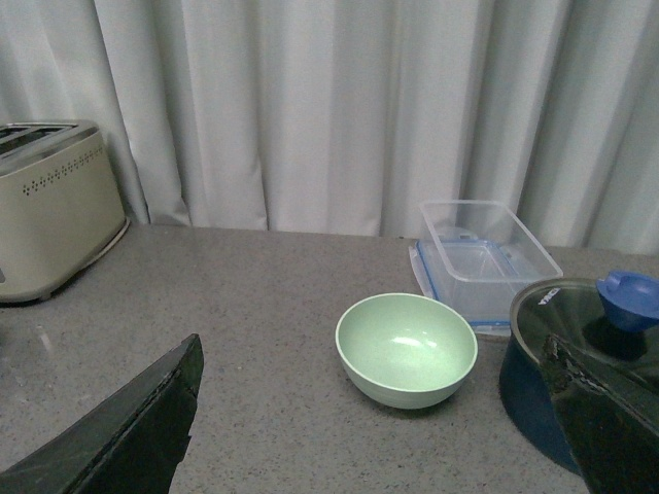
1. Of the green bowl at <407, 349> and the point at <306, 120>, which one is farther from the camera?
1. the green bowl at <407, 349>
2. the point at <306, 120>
2. the point at <306, 120>
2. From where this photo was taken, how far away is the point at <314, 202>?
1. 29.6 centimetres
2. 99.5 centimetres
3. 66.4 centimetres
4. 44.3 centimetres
3. 66.4 centimetres
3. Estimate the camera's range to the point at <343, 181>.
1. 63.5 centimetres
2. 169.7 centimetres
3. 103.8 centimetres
1. 63.5 centimetres
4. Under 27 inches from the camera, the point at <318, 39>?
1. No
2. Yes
2. Yes
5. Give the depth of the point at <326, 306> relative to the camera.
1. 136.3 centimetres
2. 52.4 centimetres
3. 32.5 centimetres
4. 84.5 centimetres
2. 52.4 centimetres
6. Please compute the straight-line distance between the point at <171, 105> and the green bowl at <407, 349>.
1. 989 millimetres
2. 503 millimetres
2. 503 millimetres
